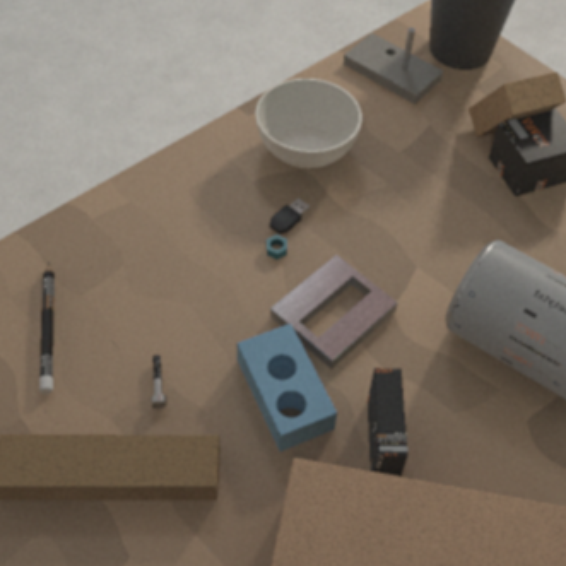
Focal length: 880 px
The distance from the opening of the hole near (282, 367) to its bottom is 2 cm.
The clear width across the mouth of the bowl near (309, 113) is 8 cm.
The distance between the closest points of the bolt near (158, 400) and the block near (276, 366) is 5 cm.
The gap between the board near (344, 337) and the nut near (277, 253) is 3 cm.
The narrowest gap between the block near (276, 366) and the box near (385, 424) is 2 cm.
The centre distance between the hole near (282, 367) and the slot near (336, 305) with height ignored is 7 cm.
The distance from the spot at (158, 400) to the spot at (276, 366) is 8 cm.
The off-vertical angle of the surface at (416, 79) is 88 deg.
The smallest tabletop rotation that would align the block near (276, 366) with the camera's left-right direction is 66 deg.
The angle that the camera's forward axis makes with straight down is 36 deg.
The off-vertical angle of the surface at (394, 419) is 90 deg.
